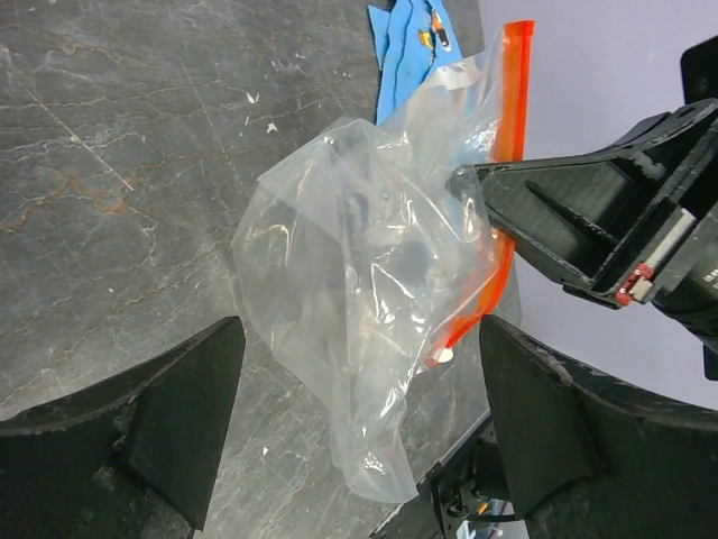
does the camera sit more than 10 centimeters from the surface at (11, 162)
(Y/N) Y.
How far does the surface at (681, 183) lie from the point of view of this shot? 19.1 centimeters, roughly.
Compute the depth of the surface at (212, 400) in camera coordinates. The surface at (212, 400) sits about 11.8 centimeters away.
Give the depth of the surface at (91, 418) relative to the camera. That's 6.9 centimeters.
